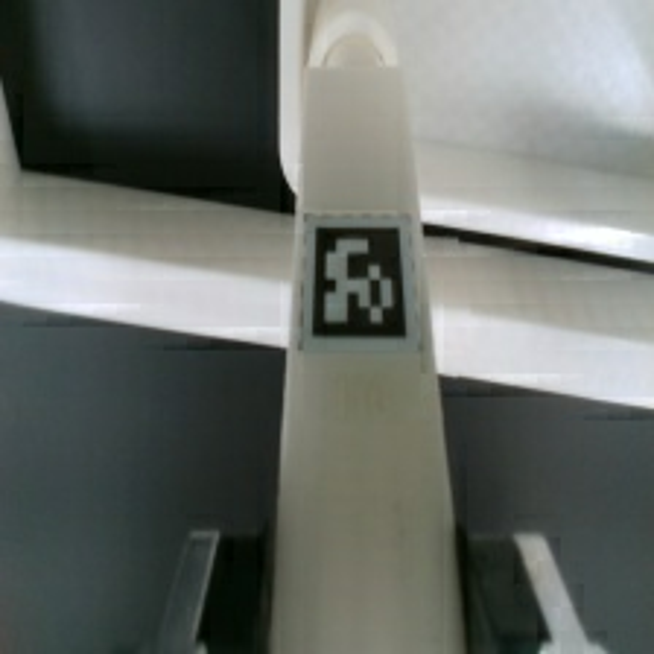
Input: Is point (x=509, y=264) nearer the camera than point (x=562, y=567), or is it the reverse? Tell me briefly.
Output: Point (x=509, y=264), I think.
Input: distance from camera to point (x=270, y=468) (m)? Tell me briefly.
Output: 0.281 metres.
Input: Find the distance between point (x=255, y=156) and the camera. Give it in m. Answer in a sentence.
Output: The camera is 0.206 metres from point (x=255, y=156).
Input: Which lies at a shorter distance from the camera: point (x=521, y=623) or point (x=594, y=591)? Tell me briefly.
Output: Going with point (x=521, y=623).
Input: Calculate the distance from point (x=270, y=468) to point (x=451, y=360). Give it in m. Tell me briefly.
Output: About 0.126 metres.
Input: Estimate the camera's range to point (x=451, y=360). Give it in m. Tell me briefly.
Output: Roughly 0.203 metres.
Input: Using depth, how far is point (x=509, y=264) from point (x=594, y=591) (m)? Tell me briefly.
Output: 0.180 metres or so.
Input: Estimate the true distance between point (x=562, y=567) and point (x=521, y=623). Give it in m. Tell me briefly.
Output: Around 0.274 metres, point to point.
